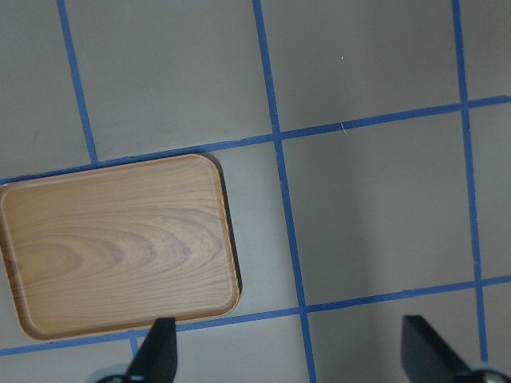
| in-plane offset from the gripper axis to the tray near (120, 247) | Left 198 millimetres; down 52 millimetres. |
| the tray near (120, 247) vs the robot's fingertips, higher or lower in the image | Higher. |
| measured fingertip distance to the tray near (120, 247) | 393 millimetres. |
